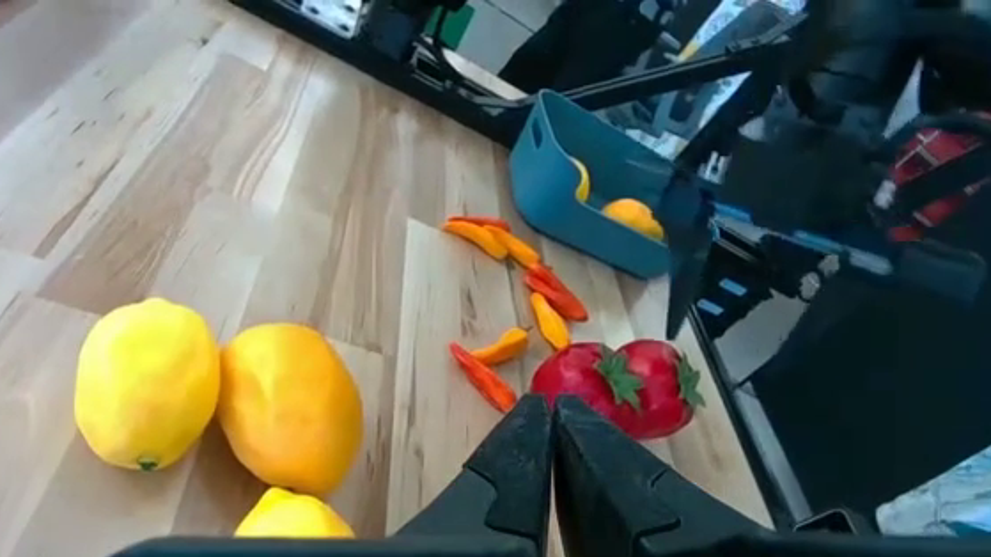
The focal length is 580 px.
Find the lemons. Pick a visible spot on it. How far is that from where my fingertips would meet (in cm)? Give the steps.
Where the fingertips would meet: pixel (555, 424), depth ~ 11.0 cm
Lemons: pixel (291, 407), depth ~ 22.6 cm
Ahead = object depth - fingertip depth = 22.6 - 11.0 = 11.6 cm
Right of the fingertips ~ -9.3 cm
Down from the fingertips ~ 1.4 cm
Straight-line distance = sqrt(ahead**2 + right**2 + down**2) = sqrt(11.6**2 + (-9.3)**2 + 1.4**2) = 14.9 cm
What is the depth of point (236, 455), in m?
0.234
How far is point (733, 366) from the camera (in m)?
2.571
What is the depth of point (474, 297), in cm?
41.9
